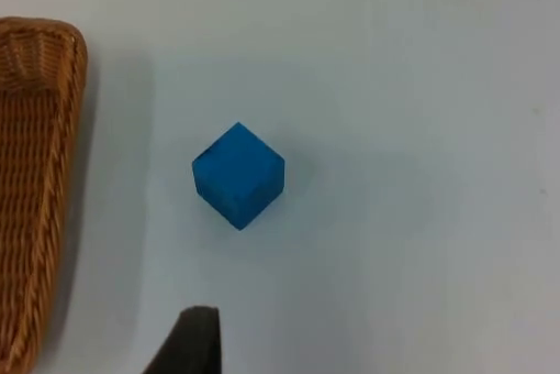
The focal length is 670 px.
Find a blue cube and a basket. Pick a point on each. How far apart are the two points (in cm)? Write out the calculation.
Blue cube: at (238, 174), depth ≈ 48.1 cm
Basket: at (51, 164), depth ≈ 47.6 cm
Difference across the image ≈ 13.3 cm
Depth difference = 48.1 - 47.6 = 0.5 cm
Distance = √(difference across the image² + depth difference²) = √(13.3² + 0.5²) = 13.3 cm
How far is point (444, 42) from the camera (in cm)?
59.4
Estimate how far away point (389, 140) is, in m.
0.548
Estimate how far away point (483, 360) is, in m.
0.462
